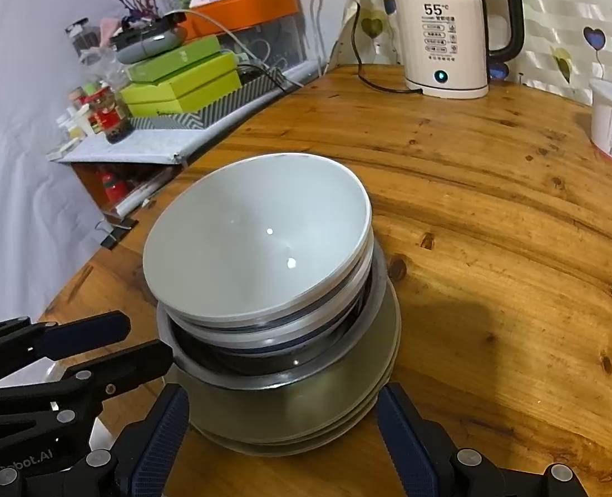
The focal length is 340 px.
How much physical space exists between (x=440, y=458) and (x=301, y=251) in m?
0.150

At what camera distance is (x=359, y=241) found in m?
0.138

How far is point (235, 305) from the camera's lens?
0.185 m

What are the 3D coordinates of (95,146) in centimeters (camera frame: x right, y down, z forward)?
(-52.8, -28.4, 73.6)

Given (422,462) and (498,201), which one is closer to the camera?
(422,462)

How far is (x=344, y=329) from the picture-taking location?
0.151 metres

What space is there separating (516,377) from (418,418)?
0.126 metres

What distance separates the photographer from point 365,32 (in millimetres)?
660

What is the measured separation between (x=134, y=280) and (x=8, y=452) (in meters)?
0.260

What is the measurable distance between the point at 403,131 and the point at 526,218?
0.197 meters

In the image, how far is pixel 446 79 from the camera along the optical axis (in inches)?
17.68

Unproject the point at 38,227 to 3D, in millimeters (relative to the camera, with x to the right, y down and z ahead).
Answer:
(-878, -106, 882)

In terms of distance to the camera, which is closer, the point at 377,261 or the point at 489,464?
the point at 489,464

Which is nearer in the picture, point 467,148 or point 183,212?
point 183,212

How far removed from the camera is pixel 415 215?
28.7 cm

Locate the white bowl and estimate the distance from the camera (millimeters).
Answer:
(253, 239), 209 millimeters

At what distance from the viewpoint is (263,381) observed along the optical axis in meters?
0.140

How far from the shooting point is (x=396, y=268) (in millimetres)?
249
